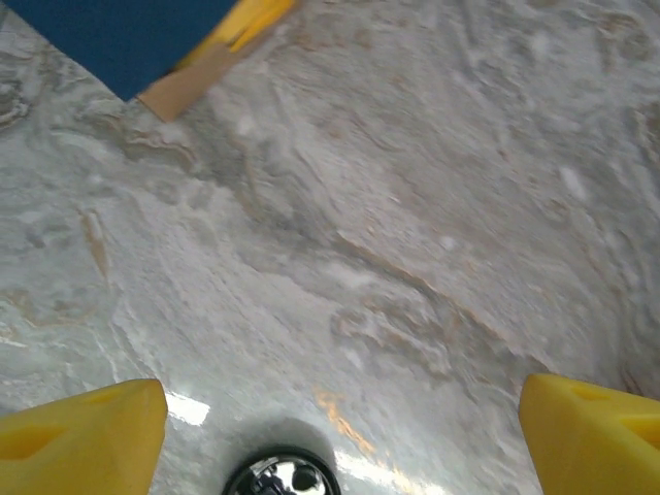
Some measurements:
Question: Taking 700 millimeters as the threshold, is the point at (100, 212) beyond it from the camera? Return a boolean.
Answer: False

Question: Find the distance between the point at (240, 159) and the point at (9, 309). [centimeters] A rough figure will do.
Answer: 20 centimeters or so.

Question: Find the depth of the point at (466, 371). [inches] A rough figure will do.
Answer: The depth is 13 inches.

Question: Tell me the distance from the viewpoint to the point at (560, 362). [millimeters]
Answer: Its depth is about 330 millimeters.

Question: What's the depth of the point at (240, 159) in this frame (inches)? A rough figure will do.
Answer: The camera is 12 inches from the point at (240, 159).

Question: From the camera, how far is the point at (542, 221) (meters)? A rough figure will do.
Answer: About 0.32 meters from the camera.

